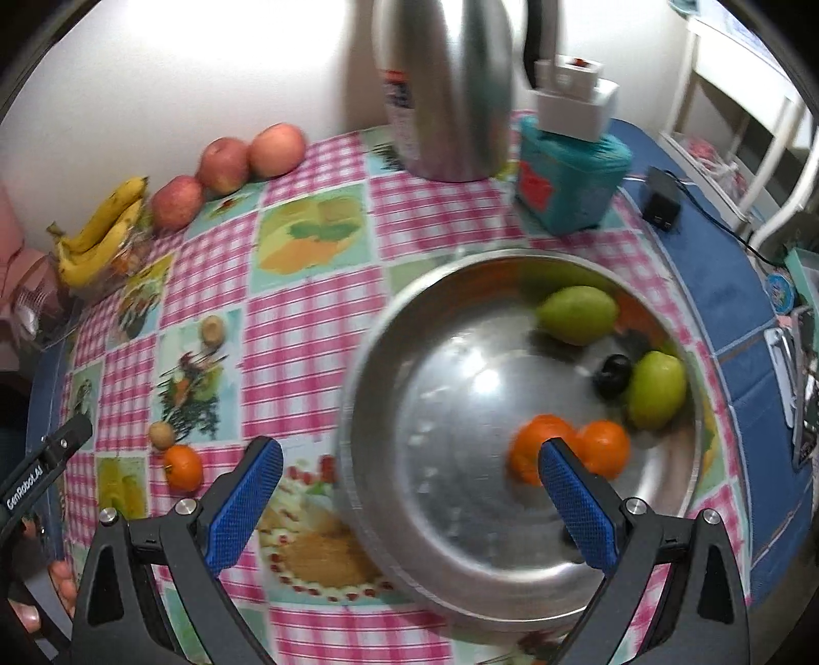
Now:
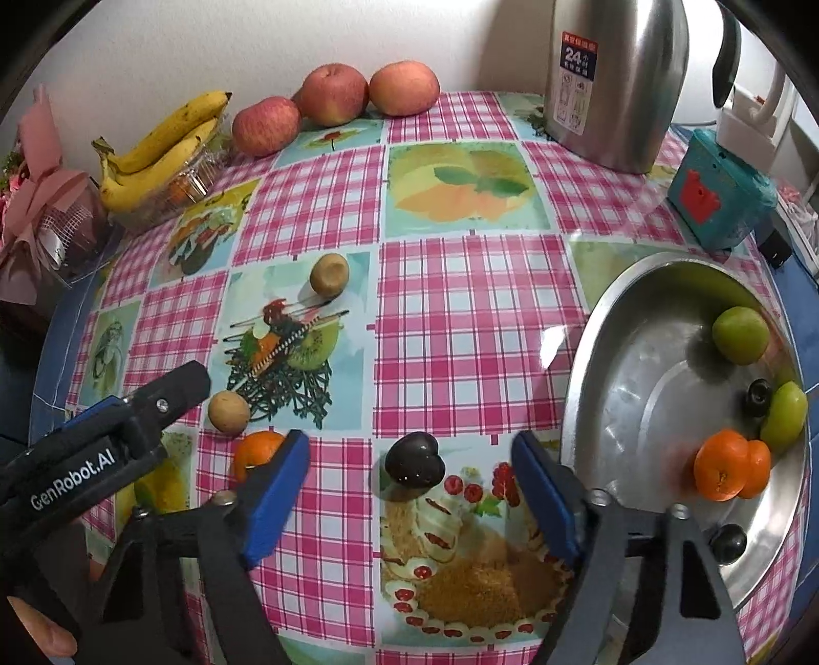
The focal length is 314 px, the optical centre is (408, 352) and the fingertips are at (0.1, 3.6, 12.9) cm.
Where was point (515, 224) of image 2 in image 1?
[342, 264]
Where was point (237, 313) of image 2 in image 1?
[164, 365]
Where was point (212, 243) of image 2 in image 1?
[145, 311]
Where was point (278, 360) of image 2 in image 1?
[189, 396]
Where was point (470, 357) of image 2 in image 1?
[302, 378]
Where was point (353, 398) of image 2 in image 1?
[231, 417]
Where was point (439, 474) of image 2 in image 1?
[278, 466]
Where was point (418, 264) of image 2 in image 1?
[271, 313]
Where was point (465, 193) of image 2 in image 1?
[307, 244]
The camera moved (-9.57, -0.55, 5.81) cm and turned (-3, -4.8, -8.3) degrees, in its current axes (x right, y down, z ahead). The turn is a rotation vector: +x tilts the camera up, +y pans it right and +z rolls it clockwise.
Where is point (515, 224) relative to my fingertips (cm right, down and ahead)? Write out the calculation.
In image 1: (342, 264)
Lens distortion: too large to triangulate
Estimated depth ≈ 19.6 cm
Right of the camera ≈ 7.4 cm
Down from the camera ≈ -8.8 cm
Offset = (right, down, depth) - fingertips = (7.4, -8.8, 19.6) - (0.1, 3.6, 12.9) = (7.3, -12.4, 6.7) cm
Would the fingertips close on that exact spot? no
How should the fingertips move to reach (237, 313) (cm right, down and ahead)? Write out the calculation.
In image 1: (164, 365)
Lens distortion: too large to triangulate
Estimated depth ≈ 20.6 cm
Right of the camera ≈ -12.6 cm
Down from the camera ≈ -2.9 cm
Offset = (right, down, depth) - fingertips = (-12.6, -2.9, 20.6) - (0.1, 3.6, 12.9) = (-12.7, -6.5, 7.7) cm
Would the fingertips close on that exact spot? no
